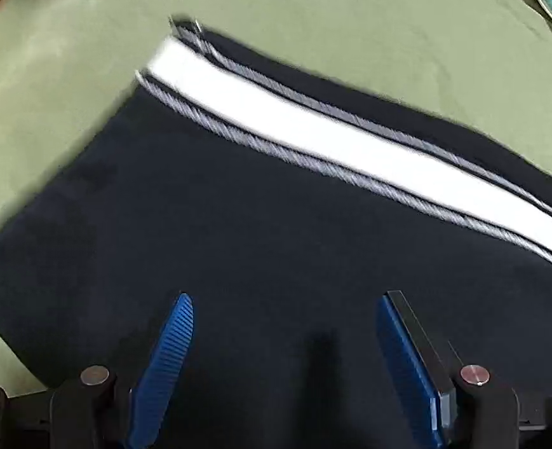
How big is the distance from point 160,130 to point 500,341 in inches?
8.71

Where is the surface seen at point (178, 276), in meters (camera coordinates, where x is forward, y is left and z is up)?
(0.176, 0.045, -0.024)

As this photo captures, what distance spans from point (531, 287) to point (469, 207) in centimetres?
6.4

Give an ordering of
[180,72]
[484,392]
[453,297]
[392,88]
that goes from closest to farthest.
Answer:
1. [484,392]
2. [453,297]
3. [180,72]
4. [392,88]

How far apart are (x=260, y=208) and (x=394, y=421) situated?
0.122 meters

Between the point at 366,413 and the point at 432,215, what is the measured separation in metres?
0.114

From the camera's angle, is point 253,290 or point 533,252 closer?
point 253,290

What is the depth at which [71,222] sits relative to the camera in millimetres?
179

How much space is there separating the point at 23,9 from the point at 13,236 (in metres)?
0.251

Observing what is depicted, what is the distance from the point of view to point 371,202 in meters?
0.208

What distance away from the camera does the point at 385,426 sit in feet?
0.504

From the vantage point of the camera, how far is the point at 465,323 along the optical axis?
0.182 m

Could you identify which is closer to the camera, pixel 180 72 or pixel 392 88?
pixel 180 72

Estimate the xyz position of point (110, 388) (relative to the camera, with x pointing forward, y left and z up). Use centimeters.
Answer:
(7.4, 3.6, -3.6)

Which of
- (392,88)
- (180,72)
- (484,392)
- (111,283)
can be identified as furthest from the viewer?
(392,88)

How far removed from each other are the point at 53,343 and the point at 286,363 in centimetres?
10.4

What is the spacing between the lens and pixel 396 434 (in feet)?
0.500

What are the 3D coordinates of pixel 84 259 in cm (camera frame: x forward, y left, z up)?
(17.0, 9.1, -1.8)

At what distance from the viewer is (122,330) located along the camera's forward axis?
15.6 cm

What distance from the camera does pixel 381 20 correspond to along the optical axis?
32.7 centimetres

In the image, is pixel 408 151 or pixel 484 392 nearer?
pixel 484 392

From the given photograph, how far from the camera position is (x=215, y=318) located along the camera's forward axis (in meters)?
0.170

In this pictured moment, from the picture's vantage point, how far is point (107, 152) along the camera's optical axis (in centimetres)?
20.0
